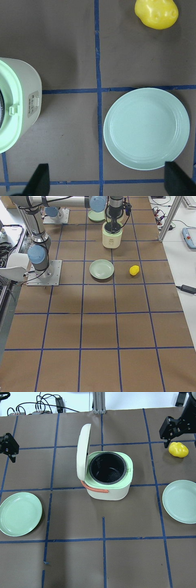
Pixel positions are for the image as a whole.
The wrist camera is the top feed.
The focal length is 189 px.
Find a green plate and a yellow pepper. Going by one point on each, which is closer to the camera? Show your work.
Green plate: pixel (146, 128), depth ≈ 45.7 cm
Yellow pepper: pixel (156, 13), depth ≈ 37.6 cm
Depths: 37.6 < 45.7
Closer: yellow pepper
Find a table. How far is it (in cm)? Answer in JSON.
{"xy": [62, 37], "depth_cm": 43.0}
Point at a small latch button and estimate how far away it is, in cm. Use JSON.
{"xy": [37, 101], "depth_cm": 38.4}
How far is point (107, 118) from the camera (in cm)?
44.0
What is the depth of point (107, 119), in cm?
44.0
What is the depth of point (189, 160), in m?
0.48
